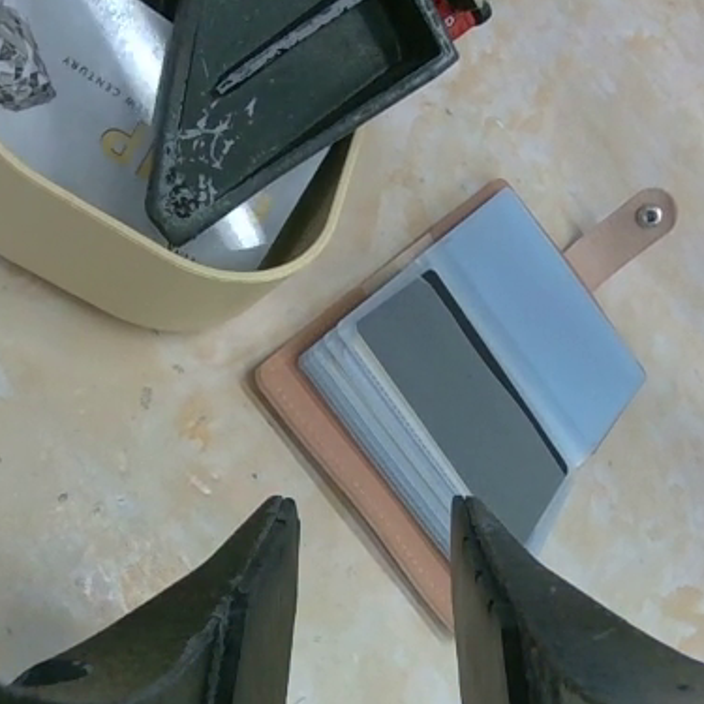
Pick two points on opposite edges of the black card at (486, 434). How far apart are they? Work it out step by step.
Actual span ≈ 8.4 cm
Edges: (394, 299), (542, 515)
Apparent span = √((542 - 394)² + (515 - 299)²) = 262 px
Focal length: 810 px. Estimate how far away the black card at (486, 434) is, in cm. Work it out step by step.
Depth = focal length · actual span / apparent span = 810 · 8.4 / 262 = 26.0 cm
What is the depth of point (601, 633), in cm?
8.5
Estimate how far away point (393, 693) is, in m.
0.231
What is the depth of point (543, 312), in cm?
30.7
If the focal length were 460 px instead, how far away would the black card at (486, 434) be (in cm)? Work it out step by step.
Depth = focal length · actual span / apparent span = 460 · 8.4 / 262 = 14.7 cm
